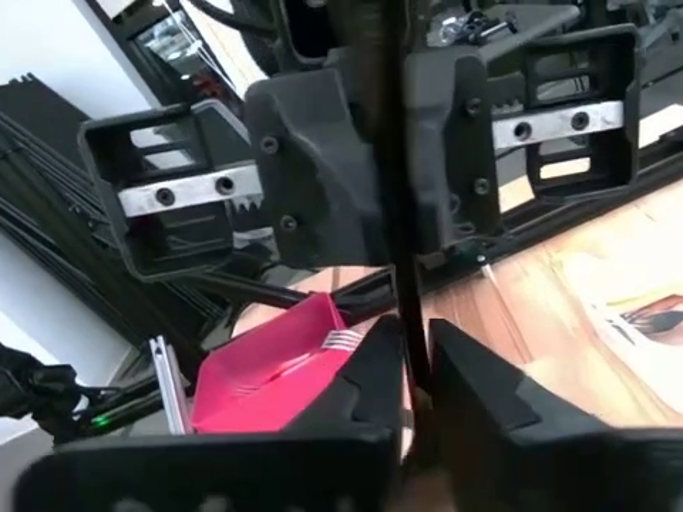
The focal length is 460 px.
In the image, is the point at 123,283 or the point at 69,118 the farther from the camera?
the point at 69,118

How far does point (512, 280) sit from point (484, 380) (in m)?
0.476

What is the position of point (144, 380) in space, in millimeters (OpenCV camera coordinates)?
(-312, 198, 759)

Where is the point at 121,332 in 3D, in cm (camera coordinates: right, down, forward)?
(-136.4, 47.5, 298.8)

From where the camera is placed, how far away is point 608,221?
505mm

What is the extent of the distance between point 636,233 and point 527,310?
0.485ft

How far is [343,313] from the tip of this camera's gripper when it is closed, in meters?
0.509

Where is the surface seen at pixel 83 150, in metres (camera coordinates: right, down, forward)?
(-0.085, -0.035, 0.160)

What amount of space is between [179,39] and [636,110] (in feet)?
12.207

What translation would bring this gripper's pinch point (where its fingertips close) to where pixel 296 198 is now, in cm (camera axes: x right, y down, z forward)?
(-3.3, -3.6, 3.2)

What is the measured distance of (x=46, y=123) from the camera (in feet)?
9.003

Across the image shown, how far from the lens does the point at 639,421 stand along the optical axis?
31.7cm

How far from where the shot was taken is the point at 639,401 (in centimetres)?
32.7

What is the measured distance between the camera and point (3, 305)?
2601 millimetres

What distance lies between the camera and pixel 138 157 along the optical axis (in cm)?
16.5

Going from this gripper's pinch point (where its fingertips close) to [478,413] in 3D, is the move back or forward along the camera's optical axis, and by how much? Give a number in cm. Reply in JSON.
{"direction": "back", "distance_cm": 4.1}

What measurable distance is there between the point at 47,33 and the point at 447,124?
3.628 metres

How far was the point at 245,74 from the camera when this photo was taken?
113.75 inches

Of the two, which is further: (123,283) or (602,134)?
(123,283)

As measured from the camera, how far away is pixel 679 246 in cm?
42.0

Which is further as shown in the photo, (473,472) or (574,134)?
(574,134)

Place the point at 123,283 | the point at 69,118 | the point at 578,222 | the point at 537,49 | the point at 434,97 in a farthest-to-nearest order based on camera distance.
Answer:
1. the point at 69,118
2. the point at 123,283
3. the point at 578,222
4. the point at 537,49
5. the point at 434,97

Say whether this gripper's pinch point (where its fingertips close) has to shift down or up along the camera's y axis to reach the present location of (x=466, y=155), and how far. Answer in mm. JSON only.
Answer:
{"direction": "up", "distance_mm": 51}

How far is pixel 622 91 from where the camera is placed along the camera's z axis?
14.6cm

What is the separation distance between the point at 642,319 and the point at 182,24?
358.0cm

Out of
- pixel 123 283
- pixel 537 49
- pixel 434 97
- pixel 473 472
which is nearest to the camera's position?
pixel 473 472

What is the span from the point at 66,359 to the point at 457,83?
3.156 m
